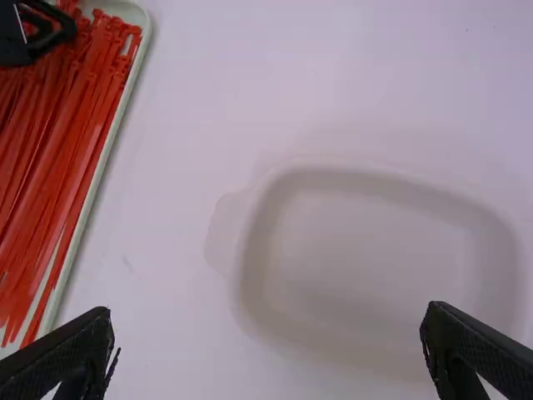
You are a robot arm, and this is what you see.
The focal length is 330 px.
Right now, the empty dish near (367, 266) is 18 cm from the gripper tips.
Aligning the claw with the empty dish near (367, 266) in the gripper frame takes 8 cm right and 8 cm down.
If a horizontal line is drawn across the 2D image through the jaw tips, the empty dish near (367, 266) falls above it.
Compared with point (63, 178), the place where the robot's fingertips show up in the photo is lower.
